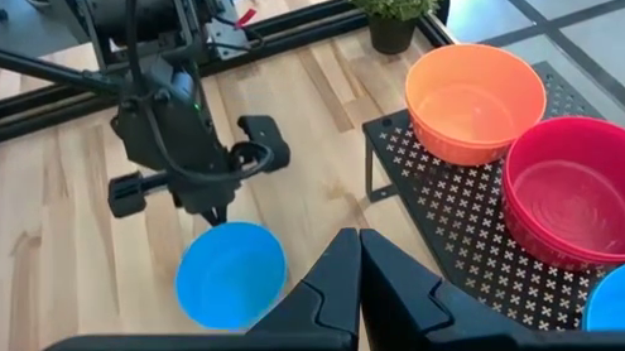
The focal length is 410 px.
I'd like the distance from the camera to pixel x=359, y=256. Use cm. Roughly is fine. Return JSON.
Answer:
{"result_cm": 9}
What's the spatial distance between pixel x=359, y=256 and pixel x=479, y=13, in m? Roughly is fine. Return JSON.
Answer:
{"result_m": 2.27}
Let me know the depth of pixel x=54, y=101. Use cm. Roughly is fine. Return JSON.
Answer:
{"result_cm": 67}
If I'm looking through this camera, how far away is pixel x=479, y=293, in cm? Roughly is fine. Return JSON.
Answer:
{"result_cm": 31}
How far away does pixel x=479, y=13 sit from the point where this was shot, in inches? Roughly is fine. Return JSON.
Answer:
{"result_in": 80}
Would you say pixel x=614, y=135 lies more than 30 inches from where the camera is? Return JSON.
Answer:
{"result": false}
